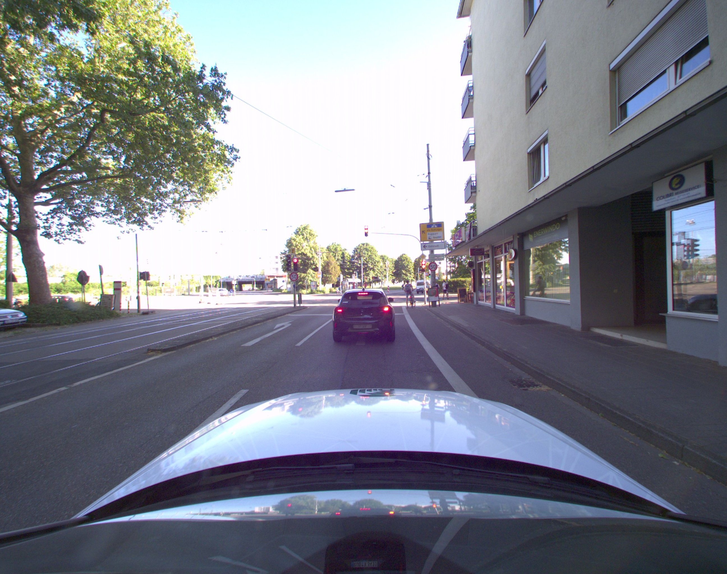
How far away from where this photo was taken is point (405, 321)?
11.1 meters

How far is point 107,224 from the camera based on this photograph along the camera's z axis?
22866 millimetres

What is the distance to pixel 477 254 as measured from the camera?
45.2 ft

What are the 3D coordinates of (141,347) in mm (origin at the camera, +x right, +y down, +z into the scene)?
(-5851, 1577, 7020)

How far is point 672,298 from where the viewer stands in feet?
16.2

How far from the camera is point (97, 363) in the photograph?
5540mm

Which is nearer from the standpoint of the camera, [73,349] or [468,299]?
[73,349]

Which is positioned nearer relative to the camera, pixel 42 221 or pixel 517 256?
pixel 517 256

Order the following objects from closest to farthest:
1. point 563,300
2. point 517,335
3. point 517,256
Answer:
point 517,335 → point 563,300 → point 517,256

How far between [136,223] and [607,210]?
94.7 feet

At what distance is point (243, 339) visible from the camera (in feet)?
25.5

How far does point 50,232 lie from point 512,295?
27406 mm

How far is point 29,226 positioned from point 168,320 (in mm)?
8952

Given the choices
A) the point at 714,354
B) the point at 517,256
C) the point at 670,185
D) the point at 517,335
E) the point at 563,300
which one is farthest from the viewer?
the point at 517,256

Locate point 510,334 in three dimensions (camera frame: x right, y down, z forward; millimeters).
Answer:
(3667, 1263, 7058)

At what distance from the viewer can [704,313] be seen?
4.37 meters

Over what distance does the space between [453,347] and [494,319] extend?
399 cm

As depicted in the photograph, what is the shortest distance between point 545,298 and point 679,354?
14.8 feet

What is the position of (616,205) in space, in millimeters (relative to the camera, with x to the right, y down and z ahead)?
(6333, -2007, 6942)

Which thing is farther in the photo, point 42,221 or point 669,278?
point 42,221

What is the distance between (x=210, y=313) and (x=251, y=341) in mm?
11071

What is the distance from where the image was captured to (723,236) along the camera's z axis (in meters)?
3.93

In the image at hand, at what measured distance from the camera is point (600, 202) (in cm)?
668
